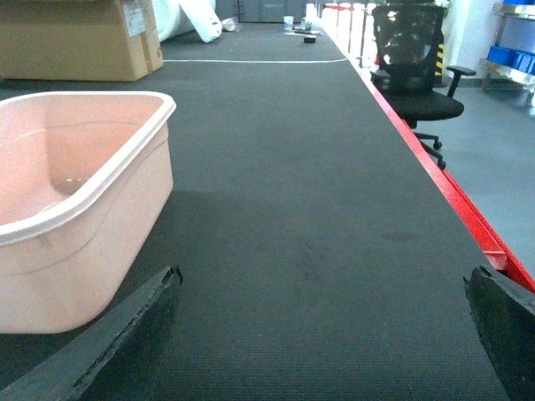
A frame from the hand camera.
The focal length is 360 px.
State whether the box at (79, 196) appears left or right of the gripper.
left

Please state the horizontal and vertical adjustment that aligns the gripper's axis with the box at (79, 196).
left by 16.9 cm, down by 6.4 cm

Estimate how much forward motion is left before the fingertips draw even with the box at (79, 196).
15.1 cm

